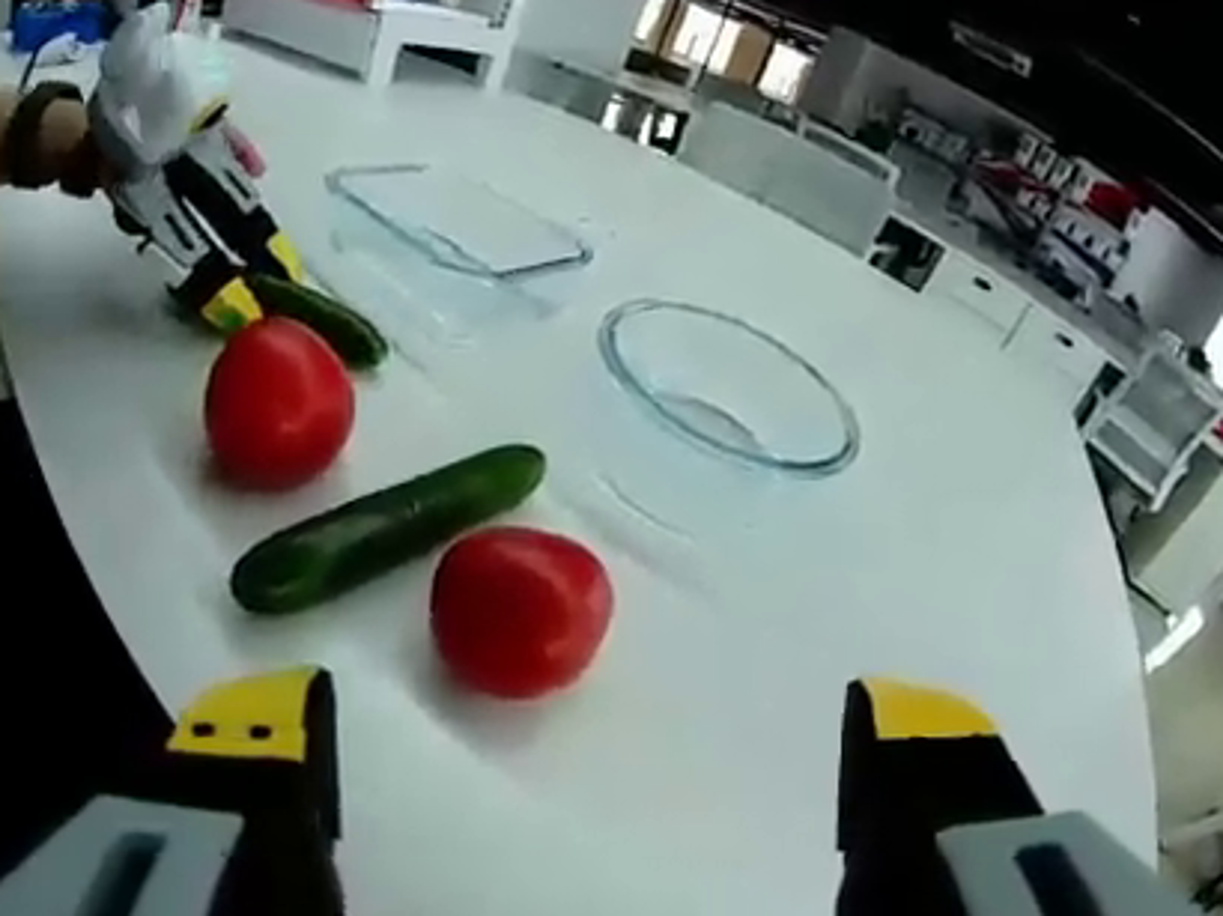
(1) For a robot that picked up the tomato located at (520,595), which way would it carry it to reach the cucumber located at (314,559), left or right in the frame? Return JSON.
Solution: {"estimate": "left"}
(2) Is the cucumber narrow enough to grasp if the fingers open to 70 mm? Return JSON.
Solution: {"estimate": true}
